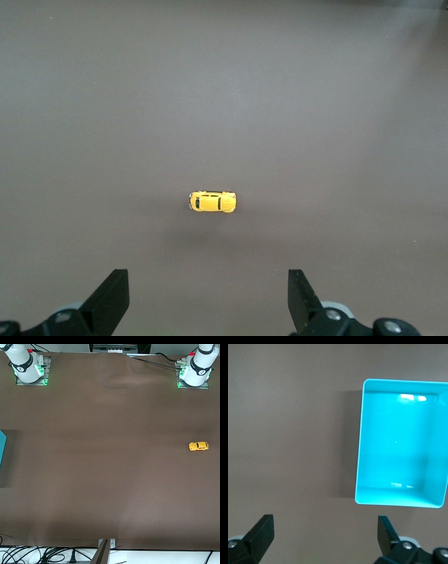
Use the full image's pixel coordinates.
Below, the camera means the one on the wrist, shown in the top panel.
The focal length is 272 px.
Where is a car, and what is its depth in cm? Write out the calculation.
Position in the image: (213, 201)
Opposite edges: (189, 201), (235, 201)
Size in the image = 235 - 189 = 46 px
Real size ≈ 10.8 cm
Distance from the camera = focal length * real size / size in the image = 272 * 10.8 / 46 = 63.9 cm
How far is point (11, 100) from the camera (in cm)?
63.3
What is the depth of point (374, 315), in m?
0.672
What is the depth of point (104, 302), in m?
0.122
